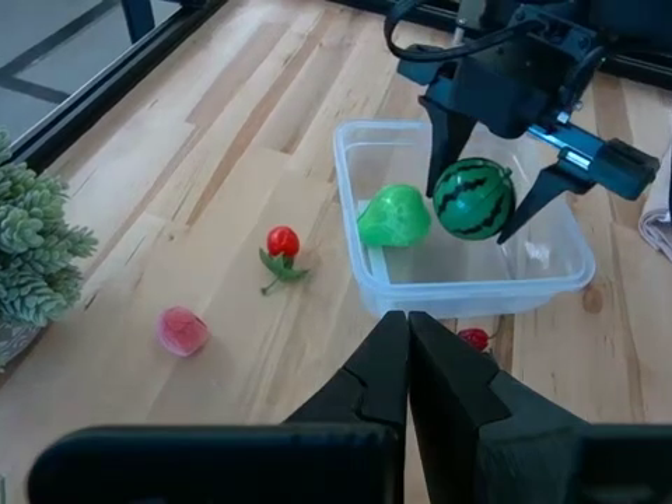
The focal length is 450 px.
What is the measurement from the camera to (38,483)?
3.7cm

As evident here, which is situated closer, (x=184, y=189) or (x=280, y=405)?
(x=280, y=405)

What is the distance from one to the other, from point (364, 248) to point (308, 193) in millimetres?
78

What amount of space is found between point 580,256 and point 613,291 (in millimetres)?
96

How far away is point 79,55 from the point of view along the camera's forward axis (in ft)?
7.115

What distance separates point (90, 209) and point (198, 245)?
0.093 metres

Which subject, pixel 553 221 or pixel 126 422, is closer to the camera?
pixel 126 422

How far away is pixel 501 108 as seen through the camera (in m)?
0.265

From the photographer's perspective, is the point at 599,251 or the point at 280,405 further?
the point at 599,251

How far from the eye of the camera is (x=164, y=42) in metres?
0.514

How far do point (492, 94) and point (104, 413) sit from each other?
0.300 meters

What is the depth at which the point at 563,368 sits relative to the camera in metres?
0.318

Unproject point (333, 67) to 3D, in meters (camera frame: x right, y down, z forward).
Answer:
(-0.002, -0.218, 0.541)

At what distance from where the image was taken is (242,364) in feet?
0.999

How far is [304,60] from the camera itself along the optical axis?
0.545 metres

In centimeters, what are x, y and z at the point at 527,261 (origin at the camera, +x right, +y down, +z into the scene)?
(15.7, 0.7, 36.0)

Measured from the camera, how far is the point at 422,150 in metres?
0.399

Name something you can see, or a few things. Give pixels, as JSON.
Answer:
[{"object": "clear tub", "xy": [538, 280]}]
